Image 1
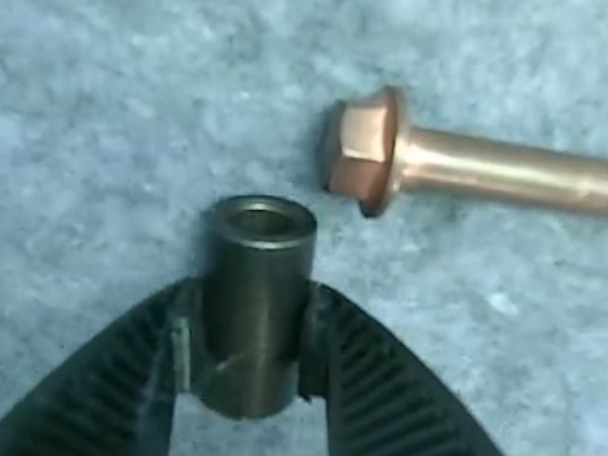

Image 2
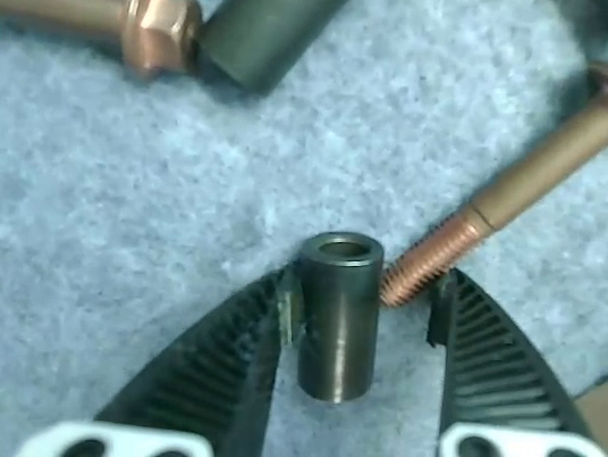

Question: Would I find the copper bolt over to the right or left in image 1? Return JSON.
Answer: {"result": "right"}

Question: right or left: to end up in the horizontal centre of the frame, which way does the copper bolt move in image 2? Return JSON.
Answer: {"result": "left"}

